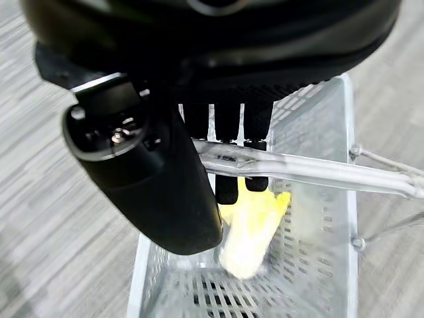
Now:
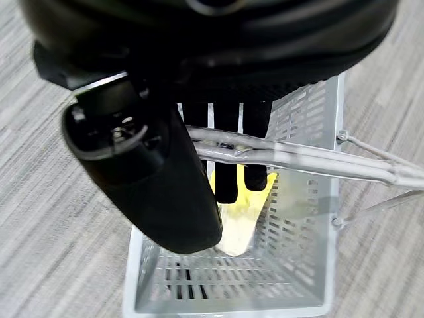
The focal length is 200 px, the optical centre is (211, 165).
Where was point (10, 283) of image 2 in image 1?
[51, 250]
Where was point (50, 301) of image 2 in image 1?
[82, 270]
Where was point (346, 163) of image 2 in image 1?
moved
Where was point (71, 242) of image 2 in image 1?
[108, 220]
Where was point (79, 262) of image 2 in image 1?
[112, 237]
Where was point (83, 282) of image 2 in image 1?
[113, 256]
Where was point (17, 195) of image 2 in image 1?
[72, 176]
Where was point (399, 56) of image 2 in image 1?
out of view
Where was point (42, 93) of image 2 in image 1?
hidden
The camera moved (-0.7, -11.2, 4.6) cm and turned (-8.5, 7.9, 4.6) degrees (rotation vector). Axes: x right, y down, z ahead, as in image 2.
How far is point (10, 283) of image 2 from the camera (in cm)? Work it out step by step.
Same point in image 1: (51, 250)
Lens distortion: too large to triangulate
Depth by eye ≈ 55.9 cm
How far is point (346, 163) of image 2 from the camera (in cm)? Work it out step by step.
Same point in image 1: it moved, so can't triangulate
Depth by eye ≈ 10.3 cm
